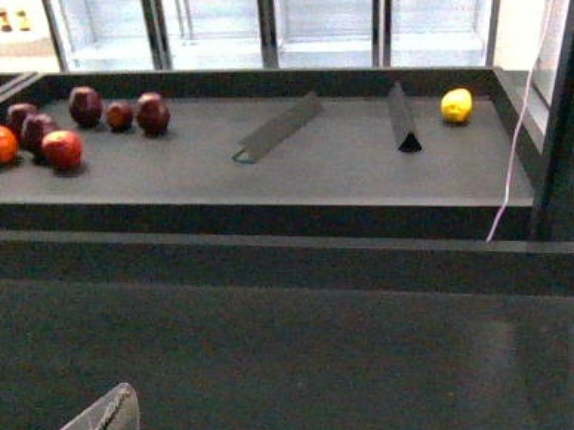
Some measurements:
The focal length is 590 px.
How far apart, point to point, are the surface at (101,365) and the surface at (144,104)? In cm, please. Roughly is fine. As the crow flies, the surface at (101,365) to the surface at (144,104) is 79 centimeters.
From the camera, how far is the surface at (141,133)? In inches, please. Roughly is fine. The surface at (141,133) lies at roughly 54 inches from the camera.
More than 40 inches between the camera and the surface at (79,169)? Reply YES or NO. YES
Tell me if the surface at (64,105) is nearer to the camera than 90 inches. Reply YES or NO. YES
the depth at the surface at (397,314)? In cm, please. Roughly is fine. From the viewpoint of this photo, the surface at (397,314) is 74 centimeters away.
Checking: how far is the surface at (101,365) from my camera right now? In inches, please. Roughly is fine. The distance from the camera to the surface at (101,365) is 27 inches.
